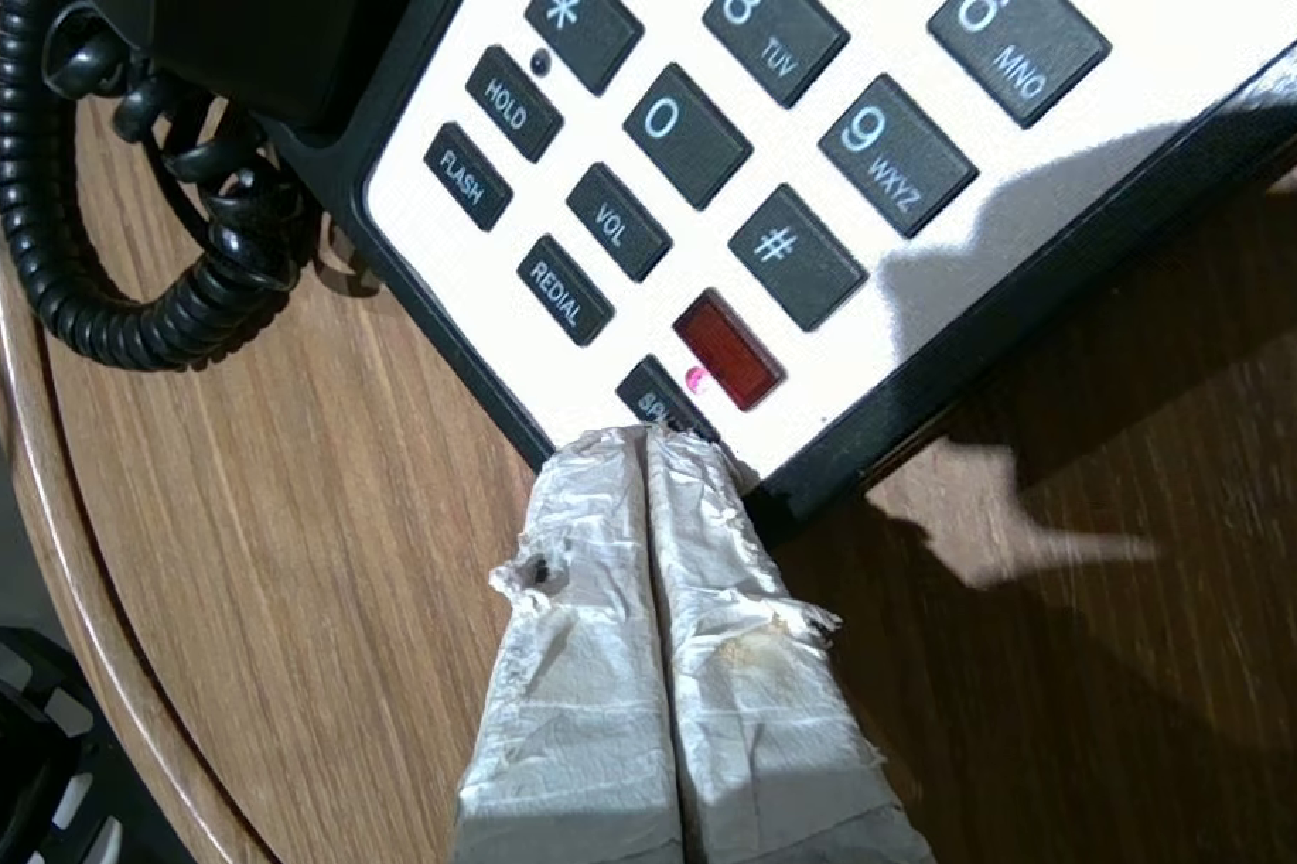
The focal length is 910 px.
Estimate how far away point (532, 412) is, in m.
0.137
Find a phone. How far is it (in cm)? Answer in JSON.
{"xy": [722, 217], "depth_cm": 11.1}
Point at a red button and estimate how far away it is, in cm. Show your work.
Pixel: (741, 365)
Edge pixels: (689, 307), (766, 395)
Size in pixels = √((766 - 689)² + (395 - 307)²) = 117 px
Real size ≈ 1.5 cm
Distance from the camera = focal length × real size / size in pixels = 910 × 1.5 / 117 = 11.7 cm
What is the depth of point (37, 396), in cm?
24.9
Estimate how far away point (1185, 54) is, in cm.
8.2
